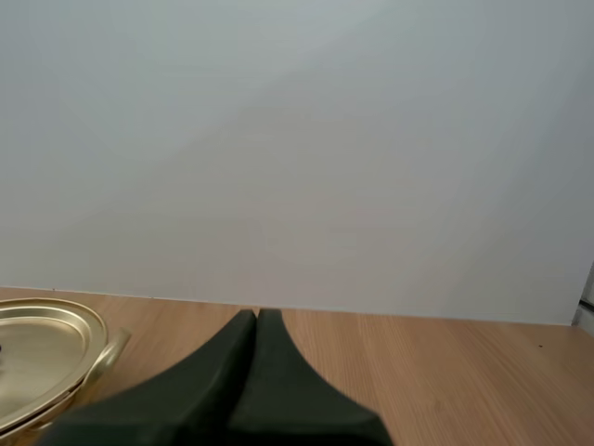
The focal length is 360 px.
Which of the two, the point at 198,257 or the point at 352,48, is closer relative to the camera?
the point at 352,48

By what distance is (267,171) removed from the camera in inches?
17.70

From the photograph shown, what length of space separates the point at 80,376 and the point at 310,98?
351mm

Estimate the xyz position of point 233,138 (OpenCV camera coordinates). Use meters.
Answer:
(-0.080, -0.107, 0.437)

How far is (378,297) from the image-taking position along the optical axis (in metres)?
0.50

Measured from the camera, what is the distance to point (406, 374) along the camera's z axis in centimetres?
39.0

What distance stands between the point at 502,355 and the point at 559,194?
0.722 feet

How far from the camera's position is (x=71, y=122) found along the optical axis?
42.7cm

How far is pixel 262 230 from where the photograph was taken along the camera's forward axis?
47.4 centimetres

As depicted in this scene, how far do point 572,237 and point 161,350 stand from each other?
54.3 cm

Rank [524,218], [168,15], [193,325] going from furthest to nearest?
[524,218], [193,325], [168,15]

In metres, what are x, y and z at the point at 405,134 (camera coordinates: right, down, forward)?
(0.129, -0.112, 0.437)

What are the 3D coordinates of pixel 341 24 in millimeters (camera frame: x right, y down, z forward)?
(46, -225, 397)

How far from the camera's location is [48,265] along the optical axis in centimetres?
48.7

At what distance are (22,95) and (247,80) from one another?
263 millimetres

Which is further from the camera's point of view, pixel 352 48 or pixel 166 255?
pixel 166 255

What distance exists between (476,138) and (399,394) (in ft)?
1.02

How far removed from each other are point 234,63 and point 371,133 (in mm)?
180

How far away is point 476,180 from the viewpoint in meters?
0.46

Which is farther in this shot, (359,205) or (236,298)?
(236,298)

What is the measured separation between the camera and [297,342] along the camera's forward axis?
42.9cm

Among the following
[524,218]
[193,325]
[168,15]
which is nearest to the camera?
[168,15]

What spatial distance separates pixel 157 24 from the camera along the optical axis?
394 mm
